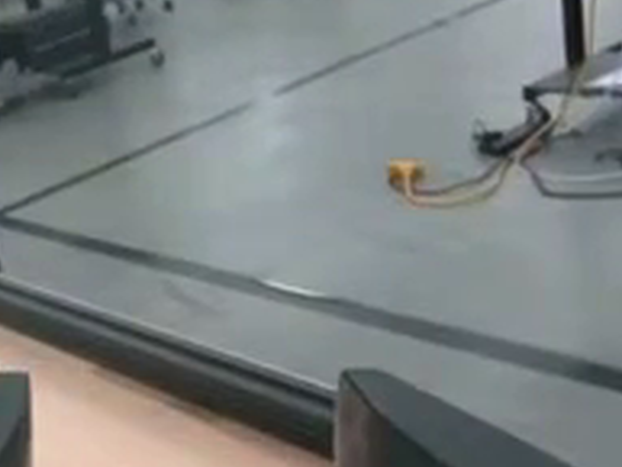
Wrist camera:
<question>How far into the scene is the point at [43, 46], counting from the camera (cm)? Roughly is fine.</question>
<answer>497 cm</answer>
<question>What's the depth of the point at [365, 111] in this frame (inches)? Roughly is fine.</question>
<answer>160 in</answer>
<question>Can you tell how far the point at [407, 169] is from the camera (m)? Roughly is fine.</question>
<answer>3.36 m</answer>
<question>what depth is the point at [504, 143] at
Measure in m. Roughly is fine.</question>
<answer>3.44 m</answer>
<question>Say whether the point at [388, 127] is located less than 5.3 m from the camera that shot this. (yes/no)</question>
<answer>Yes</answer>
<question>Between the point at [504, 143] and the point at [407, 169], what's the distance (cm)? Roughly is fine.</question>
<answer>32 cm</answer>
